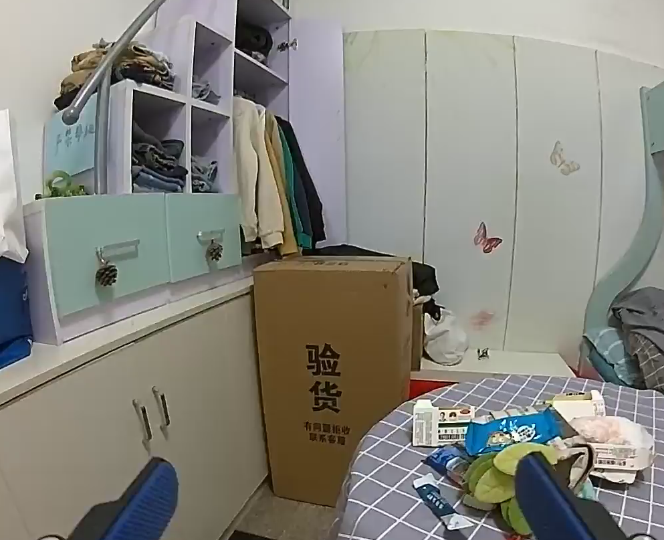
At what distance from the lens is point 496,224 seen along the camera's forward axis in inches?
65.81

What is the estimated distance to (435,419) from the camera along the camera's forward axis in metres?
0.458

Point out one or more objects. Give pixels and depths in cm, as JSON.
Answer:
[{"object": "wardrobe", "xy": [475, 190], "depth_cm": 168.0}]

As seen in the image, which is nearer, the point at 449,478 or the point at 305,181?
the point at 449,478

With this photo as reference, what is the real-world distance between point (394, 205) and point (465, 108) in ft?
1.784

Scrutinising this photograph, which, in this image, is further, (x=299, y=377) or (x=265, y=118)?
(x=265, y=118)

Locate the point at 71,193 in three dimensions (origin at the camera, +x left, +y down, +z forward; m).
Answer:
(0.639, -0.216, 0.866)

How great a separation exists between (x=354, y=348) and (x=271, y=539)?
2.205 feet

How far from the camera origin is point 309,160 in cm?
177.6

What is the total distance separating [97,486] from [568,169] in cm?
193.8

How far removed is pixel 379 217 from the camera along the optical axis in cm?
180.6

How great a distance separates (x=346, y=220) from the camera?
180.8 cm

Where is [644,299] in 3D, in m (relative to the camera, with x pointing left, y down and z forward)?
(-1.283, 0.060, 1.339)

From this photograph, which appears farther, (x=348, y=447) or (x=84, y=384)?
(x=348, y=447)

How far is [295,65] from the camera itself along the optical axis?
5.680 ft

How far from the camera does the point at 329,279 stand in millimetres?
1152

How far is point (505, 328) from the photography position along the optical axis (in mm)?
1711

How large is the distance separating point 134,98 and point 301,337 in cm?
83.0
